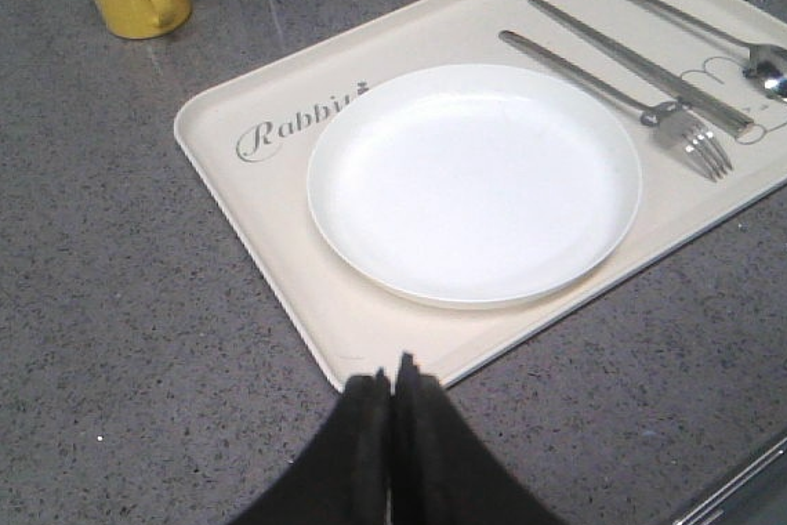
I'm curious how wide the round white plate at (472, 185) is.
181mm
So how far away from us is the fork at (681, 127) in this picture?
394mm
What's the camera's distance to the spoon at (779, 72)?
426mm
